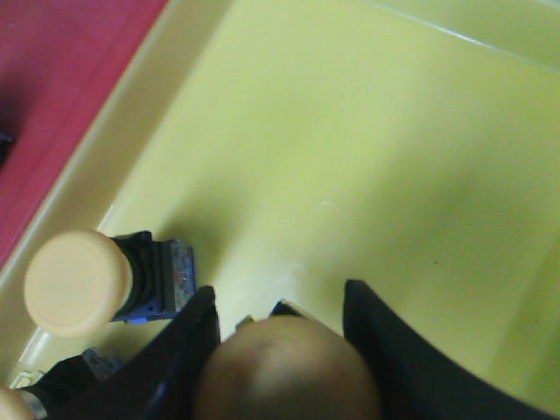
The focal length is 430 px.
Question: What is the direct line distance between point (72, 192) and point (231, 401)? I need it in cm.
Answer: ~17.3 cm

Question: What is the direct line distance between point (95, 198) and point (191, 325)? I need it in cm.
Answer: ~16.8 cm

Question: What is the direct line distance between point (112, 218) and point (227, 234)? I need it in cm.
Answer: ~6.9 cm

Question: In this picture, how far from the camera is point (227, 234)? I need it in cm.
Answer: ~22.8 cm

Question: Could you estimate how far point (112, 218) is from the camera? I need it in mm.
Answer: ~243 mm

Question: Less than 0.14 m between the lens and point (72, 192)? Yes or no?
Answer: No

